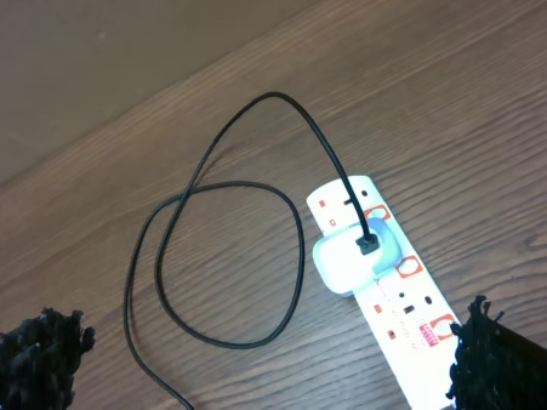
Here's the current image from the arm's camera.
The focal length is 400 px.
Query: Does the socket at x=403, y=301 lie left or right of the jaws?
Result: That's right.
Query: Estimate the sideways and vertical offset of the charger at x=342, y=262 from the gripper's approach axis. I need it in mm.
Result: Go 57 mm to the right and 119 mm down.
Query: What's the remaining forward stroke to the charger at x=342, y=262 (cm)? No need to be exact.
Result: Looks like 20 cm.
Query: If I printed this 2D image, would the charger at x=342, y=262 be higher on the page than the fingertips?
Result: Yes.
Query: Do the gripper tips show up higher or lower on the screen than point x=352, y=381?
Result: The gripper tips are higher in the 2D image.
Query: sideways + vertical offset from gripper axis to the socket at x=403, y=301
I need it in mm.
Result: To center the socket at x=403, y=301 on the tool axis, the gripper moves 109 mm to the right and 150 mm down.
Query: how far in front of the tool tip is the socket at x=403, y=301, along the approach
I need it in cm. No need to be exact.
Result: 19 cm in the pointing direction.
